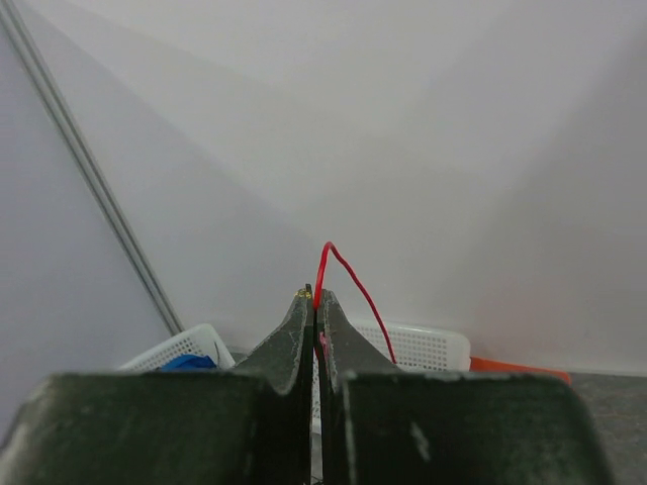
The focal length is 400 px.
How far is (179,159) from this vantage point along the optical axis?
31.70 inches

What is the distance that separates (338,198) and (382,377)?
720mm

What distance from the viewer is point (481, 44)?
0.55m

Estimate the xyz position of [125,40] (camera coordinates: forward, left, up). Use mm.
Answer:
(703, 352, 364)

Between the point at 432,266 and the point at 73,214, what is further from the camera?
the point at 73,214

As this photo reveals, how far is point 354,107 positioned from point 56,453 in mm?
666

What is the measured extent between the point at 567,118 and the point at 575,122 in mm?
13

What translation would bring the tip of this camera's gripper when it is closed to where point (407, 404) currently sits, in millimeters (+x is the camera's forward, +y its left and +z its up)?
(-117, -9, 8)

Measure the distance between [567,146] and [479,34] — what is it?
0.691 ft

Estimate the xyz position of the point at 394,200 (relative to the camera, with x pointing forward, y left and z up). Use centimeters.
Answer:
(71.5, -13.2, 7.7)

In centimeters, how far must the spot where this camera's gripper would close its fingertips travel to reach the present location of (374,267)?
66.8

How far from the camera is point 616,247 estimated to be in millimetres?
641

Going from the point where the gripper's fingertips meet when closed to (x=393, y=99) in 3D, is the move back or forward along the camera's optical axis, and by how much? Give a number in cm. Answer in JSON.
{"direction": "forward", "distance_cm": 47.3}

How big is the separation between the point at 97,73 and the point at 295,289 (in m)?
0.59

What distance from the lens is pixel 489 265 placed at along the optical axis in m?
0.73

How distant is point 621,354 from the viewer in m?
0.74

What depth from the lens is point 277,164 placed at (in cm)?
74.6

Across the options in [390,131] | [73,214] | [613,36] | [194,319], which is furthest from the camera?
[194,319]

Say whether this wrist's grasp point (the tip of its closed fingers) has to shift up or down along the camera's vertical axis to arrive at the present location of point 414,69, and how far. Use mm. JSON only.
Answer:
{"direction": "up", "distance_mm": 282}

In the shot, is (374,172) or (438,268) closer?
(374,172)

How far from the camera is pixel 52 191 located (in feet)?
2.64

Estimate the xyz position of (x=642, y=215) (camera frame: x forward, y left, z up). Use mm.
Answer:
(604, -495, 43)

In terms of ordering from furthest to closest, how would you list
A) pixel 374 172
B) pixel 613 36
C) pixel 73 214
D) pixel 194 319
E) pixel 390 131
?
1. pixel 194 319
2. pixel 73 214
3. pixel 374 172
4. pixel 390 131
5. pixel 613 36

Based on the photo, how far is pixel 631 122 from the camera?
21.37 inches

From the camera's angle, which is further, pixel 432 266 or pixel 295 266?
pixel 295 266

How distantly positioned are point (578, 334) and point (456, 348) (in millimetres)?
229

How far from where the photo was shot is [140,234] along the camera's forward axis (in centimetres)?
95.7
